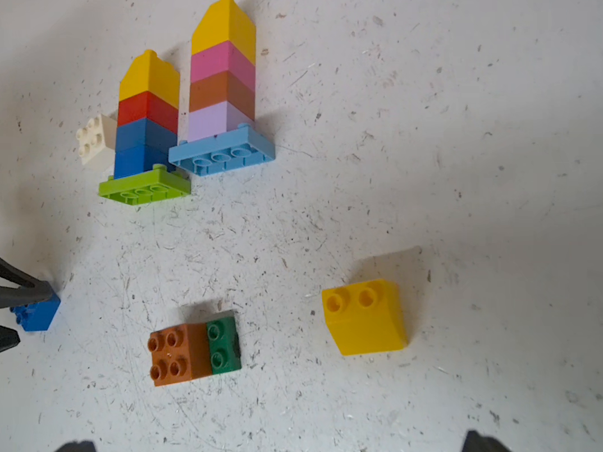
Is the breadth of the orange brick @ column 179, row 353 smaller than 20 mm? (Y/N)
N
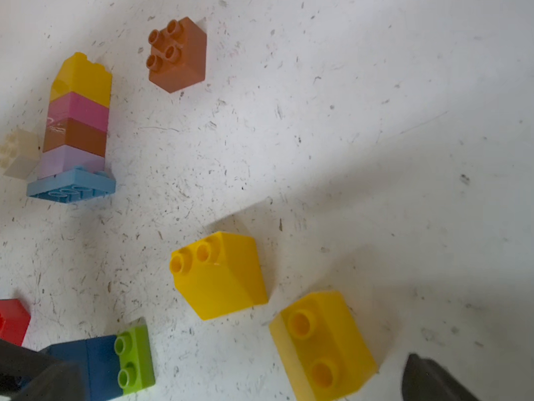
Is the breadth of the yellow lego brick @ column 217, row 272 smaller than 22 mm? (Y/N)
N
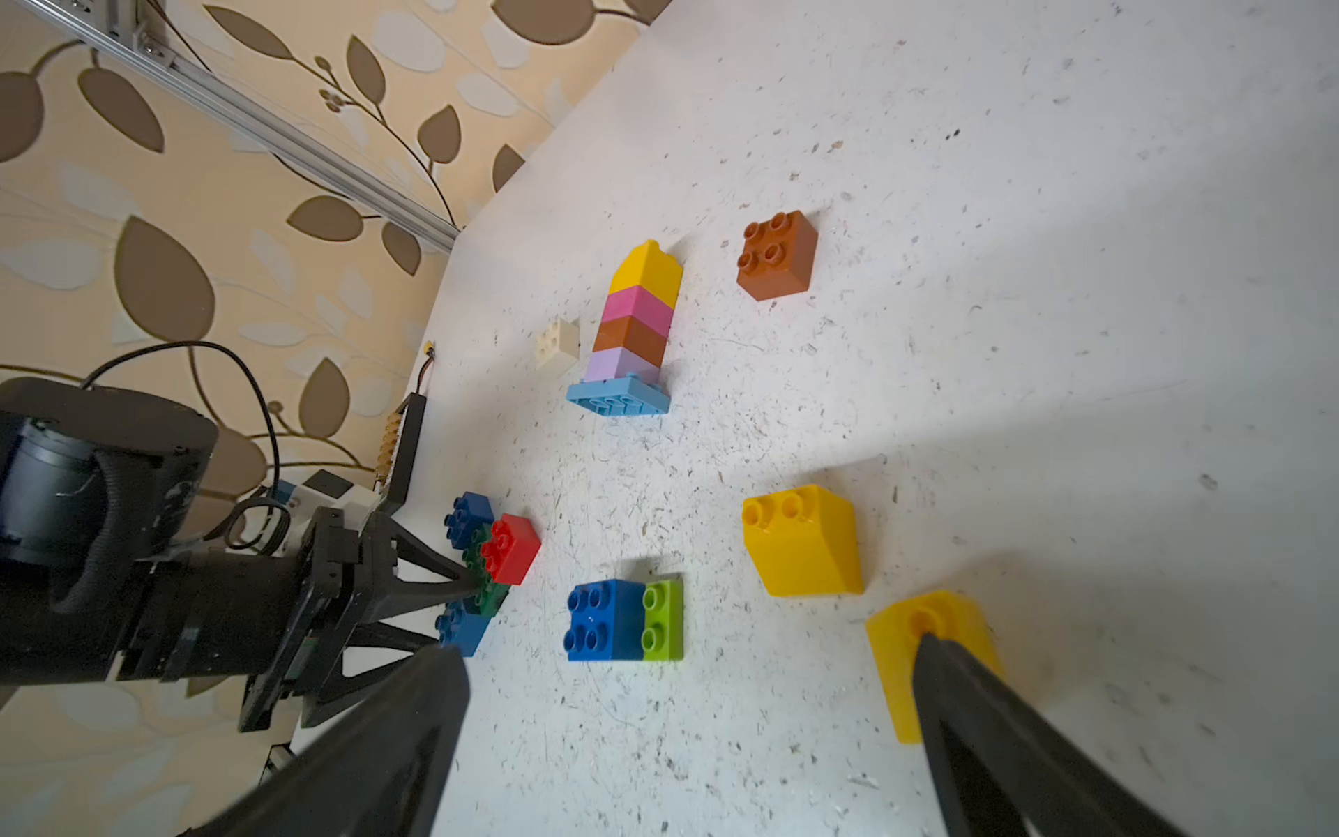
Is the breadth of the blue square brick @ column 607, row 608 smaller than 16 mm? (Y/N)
N
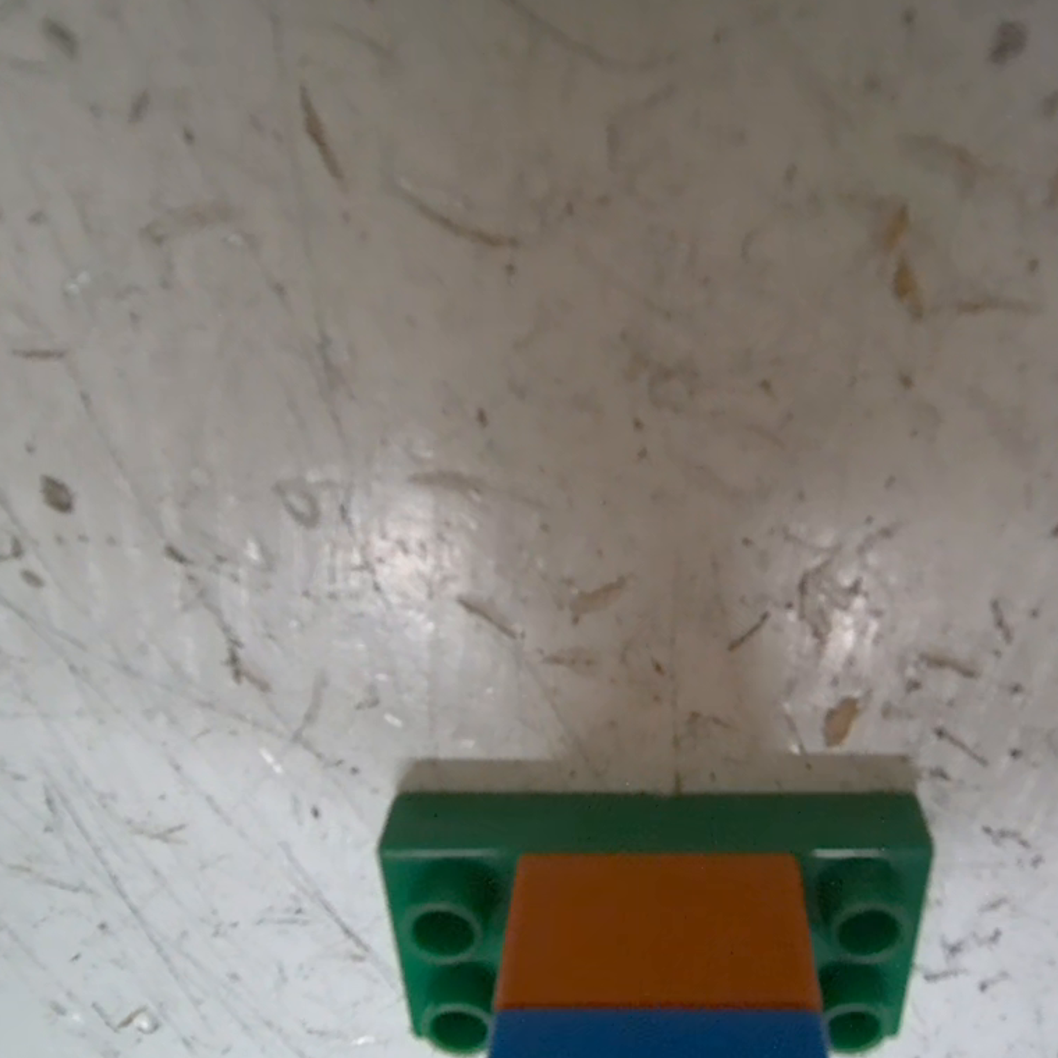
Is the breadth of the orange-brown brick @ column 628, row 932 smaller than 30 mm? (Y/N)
Y
